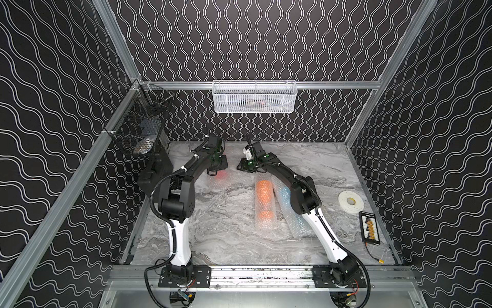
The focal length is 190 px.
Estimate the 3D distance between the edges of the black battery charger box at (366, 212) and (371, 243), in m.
0.138
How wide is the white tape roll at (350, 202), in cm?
12.7
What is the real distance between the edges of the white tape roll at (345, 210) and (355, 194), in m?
0.106
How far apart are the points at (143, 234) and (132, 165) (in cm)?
32.4
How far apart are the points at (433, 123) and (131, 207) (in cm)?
128.3
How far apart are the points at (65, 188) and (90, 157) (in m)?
0.120
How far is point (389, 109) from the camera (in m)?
0.906
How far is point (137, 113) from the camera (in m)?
0.968
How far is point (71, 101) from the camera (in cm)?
58.9
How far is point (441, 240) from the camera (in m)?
0.643
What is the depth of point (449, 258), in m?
0.625
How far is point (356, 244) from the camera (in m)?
0.840
